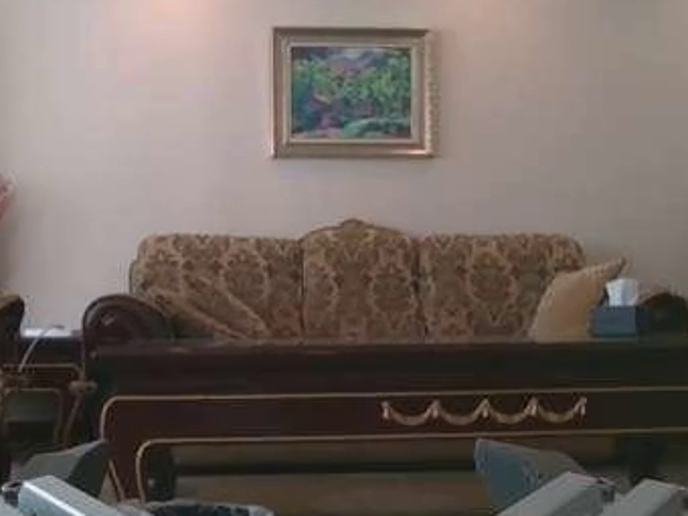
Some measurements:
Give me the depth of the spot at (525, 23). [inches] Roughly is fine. 161in
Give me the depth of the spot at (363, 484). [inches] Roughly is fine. 108in
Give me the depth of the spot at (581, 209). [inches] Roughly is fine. 159in
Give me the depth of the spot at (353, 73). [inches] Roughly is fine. 155in
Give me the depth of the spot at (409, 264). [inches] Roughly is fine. 143in
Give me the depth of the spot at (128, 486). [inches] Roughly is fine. 63in
